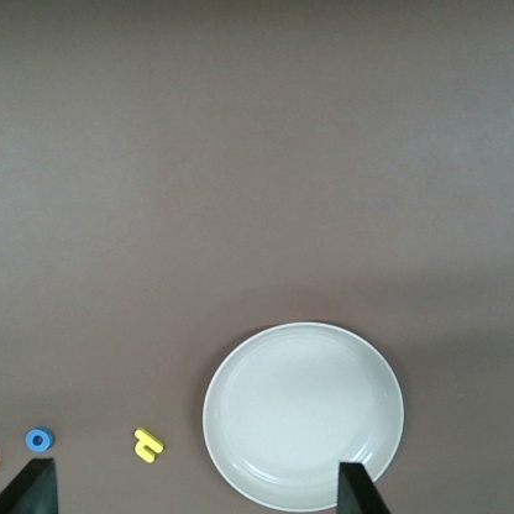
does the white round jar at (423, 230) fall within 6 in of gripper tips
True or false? No white round jar in view, so I can't say.
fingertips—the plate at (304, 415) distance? ~13.5 in.
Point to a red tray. I can't see the red tray here.
